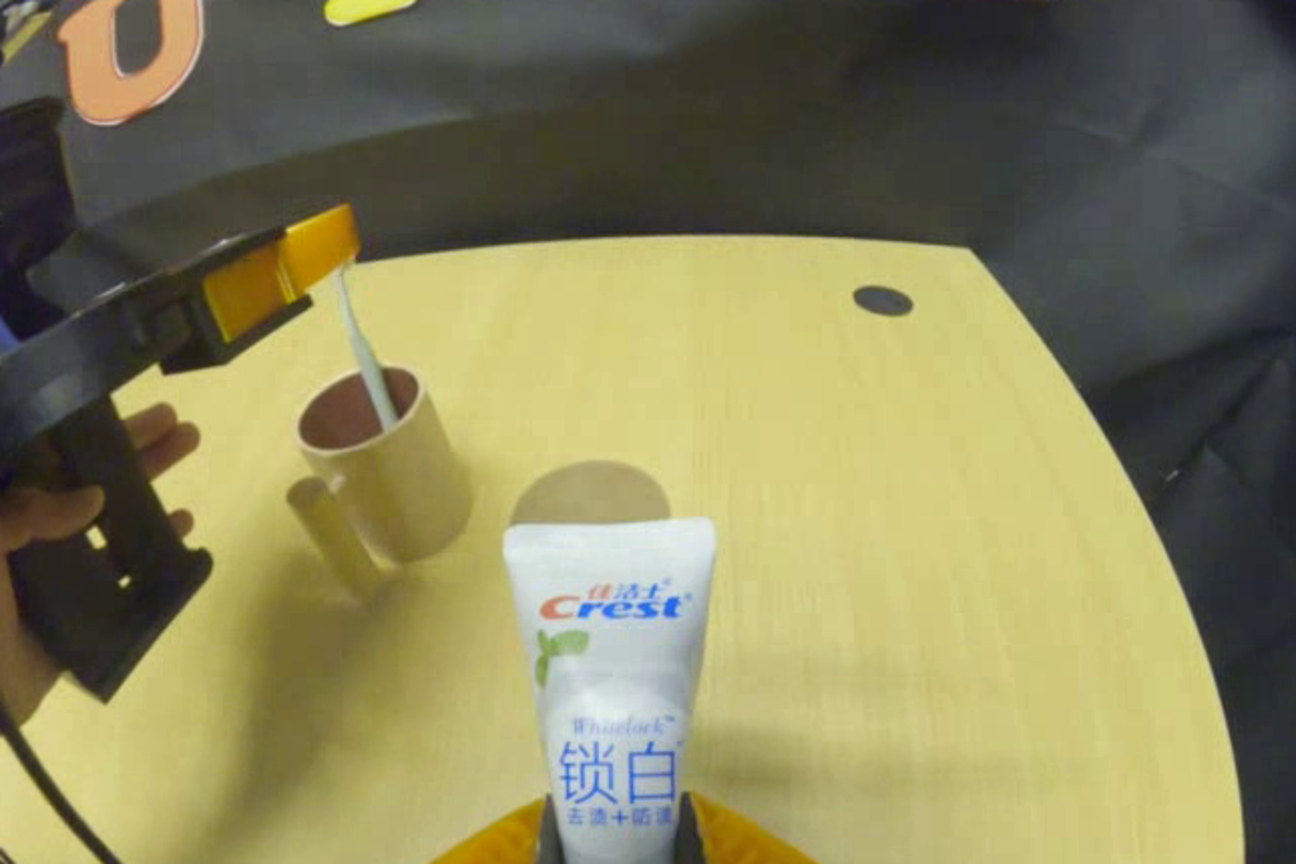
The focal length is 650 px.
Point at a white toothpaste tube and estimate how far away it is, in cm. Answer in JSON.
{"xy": [605, 577], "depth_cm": 13.8}
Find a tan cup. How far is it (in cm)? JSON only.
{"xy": [382, 497], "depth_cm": 31.3}
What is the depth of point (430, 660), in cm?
31.1
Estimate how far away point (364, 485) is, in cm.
30.3
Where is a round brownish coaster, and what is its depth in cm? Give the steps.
Position in the image: (597, 493)
Endpoints: (523, 492), (664, 492)
Apparent size = 664 - 523 = 141 px
Real size ~ 8.3 cm
Distance = focal length * real size / apparent size = 650 * 8.3 / 141 = 38.3 cm
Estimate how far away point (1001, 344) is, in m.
0.47
